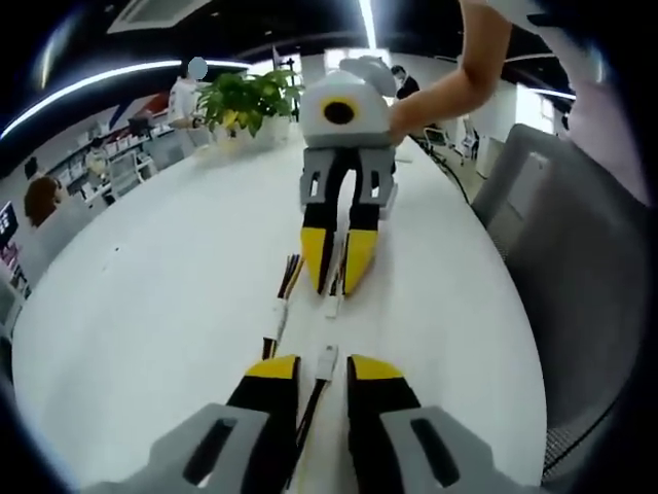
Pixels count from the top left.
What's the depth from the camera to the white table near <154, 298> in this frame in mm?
approximately 174 millimetres
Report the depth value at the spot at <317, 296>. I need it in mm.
approximately 177 millimetres
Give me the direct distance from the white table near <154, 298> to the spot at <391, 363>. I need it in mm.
approximately 235 millimetres
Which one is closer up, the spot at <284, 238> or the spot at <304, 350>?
the spot at <304, 350>
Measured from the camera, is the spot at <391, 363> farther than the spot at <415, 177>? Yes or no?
no
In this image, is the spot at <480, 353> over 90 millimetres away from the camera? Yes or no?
yes
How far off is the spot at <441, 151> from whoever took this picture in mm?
approximately 3930 millimetres
